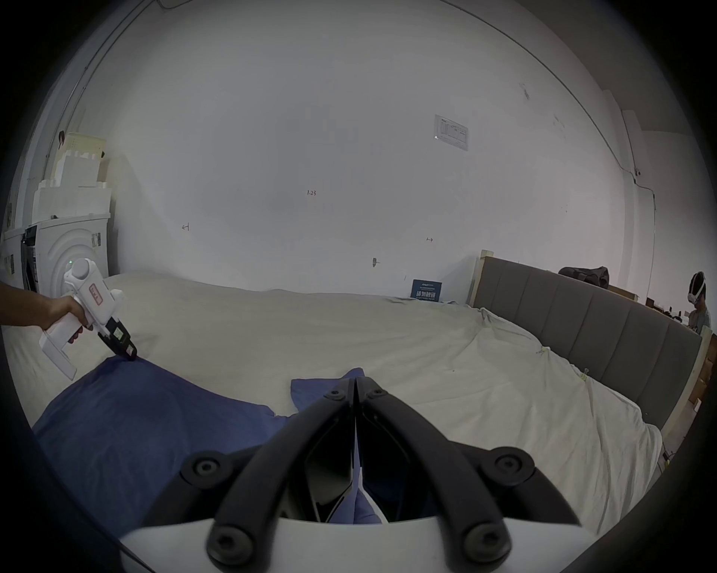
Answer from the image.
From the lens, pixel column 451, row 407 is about 13.9in away.
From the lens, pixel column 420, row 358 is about 20.4in away.
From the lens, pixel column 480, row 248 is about 43.6in away.
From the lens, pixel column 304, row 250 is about 37.6in away.
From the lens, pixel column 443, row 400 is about 14.7in away.
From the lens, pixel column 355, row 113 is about 31.9in away.
